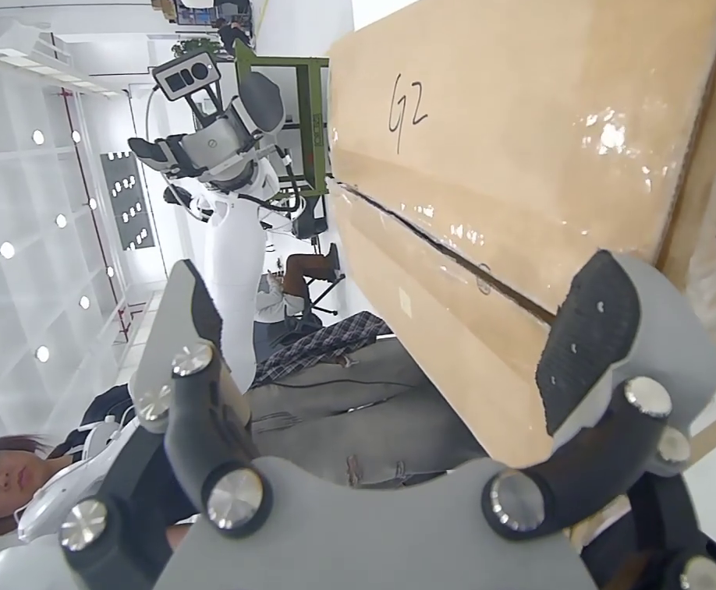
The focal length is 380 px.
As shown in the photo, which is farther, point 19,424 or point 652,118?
point 19,424

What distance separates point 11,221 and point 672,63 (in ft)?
21.208

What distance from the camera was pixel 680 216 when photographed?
84 mm

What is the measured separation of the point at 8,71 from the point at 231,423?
23.453 ft

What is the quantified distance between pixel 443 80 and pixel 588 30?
81 millimetres

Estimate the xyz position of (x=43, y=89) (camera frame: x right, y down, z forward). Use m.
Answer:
(-4.728, -3.025, 5.300)

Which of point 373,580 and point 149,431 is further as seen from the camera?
point 149,431

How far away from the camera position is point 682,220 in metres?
0.083

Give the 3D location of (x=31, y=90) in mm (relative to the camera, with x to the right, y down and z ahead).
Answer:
(-4682, -2866, 5054)

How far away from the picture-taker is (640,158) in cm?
8.7

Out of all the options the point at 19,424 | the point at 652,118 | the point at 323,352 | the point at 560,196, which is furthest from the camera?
the point at 19,424

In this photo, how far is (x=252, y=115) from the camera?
14.46 inches

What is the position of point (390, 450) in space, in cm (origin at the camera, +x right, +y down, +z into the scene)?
(7.2, 36.6, 92.0)

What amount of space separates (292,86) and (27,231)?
5.200 m

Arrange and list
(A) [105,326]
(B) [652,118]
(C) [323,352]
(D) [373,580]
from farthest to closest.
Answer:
(A) [105,326]
(C) [323,352]
(B) [652,118]
(D) [373,580]

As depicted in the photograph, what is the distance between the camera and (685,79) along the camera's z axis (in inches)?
2.80

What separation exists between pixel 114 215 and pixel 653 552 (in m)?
7.480

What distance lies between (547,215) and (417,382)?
0.913 metres

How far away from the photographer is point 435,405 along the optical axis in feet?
3.182

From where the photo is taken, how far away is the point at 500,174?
0.141 metres

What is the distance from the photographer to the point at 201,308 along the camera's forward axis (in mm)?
104

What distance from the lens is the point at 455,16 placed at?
14.6cm

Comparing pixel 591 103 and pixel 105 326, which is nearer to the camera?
pixel 591 103
